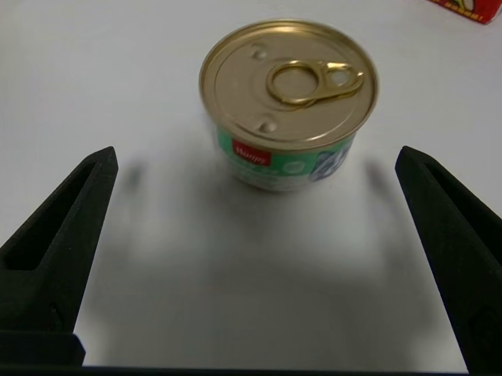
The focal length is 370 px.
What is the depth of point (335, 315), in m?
0.129
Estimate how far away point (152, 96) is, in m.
0.186
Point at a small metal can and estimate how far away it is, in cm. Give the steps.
Position in the image: (290, 84)
Edges: (216, 126), (375, 72)
Span in pixels = sqrt((375 - 216)^2 + (126 - 72)^2) = 168 px
Real span ≈ 6.4 cm
Depth = focal length * real span / span in pixels = 370 * 6.4 / 168 = 14.1 cm
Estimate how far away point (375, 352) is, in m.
0.122
